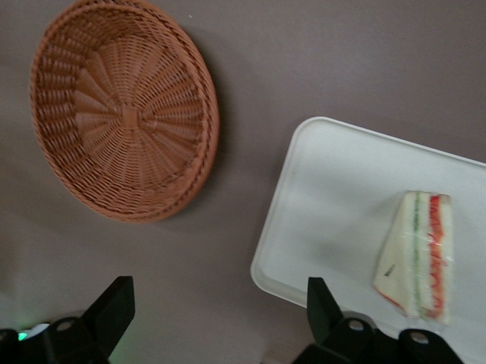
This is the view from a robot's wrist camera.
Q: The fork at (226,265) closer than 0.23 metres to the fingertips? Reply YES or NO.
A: I can't spot any fork.
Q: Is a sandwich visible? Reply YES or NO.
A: YES.
